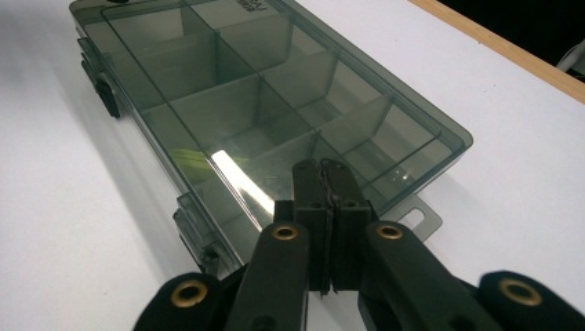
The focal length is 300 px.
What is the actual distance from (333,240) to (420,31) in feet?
1.03

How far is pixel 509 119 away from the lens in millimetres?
248

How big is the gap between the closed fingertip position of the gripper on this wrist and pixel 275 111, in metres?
0.07

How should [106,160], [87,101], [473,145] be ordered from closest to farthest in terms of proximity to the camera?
[106,160] → [87,101] → [473,145]

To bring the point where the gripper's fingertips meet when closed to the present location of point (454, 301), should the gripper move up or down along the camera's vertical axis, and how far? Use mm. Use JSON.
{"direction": "down", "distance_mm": 16}

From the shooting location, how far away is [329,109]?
217 mm

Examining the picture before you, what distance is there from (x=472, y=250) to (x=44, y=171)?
0.23 meters

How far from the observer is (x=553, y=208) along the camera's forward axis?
19.6cm

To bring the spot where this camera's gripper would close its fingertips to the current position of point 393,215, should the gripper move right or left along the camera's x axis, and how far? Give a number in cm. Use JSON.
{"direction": "right", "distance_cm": 3.5}

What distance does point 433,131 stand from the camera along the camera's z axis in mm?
160

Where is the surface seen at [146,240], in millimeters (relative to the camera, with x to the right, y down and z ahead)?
(-69, 36, 143)

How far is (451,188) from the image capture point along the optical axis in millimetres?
193

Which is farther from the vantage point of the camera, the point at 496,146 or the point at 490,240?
the point at 496,146

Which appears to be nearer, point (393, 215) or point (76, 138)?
point (393, 215)

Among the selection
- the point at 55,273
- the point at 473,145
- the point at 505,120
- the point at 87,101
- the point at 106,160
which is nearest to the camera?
the point at 55,273

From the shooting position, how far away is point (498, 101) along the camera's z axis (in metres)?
0.26

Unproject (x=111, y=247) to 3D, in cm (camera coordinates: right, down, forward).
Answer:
(-8.4, 3.8, 13.8)

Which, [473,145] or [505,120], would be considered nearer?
[473,145]

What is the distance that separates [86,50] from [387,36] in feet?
0.85

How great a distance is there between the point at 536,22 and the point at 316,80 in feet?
6.57

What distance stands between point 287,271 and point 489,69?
1.060 ft

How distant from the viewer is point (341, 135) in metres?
0.15

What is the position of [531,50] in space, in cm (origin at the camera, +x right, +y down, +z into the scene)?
(133.4, -64.0, 165.5)

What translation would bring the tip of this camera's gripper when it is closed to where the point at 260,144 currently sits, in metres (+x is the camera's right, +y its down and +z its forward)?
(-0.029, -0.020, 0.076)

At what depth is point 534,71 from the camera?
34.6 cm

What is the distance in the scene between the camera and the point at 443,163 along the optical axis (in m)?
0.14

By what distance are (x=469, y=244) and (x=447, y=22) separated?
33.5 centimetres
